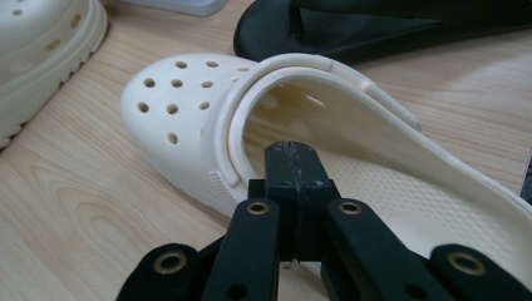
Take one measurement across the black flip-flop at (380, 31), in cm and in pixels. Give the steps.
Actual span: about 21.2 cm
Endpoints: (236, 31), (500, 31)
Span in pixels = 500 - 236 = 264 px
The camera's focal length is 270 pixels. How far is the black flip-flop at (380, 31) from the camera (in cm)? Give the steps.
Distance from the camera = focal length * actual span / span in pixels = 270 * 21.2 / 264 = 21.7 cm
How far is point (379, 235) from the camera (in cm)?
6.2
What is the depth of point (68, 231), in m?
0.218
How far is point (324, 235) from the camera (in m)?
0.078
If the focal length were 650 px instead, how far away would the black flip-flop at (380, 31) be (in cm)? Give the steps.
Distance from the camera = focal length * actual span / span in pixels = 650 * 21.2 / 264 = 52.2 cm
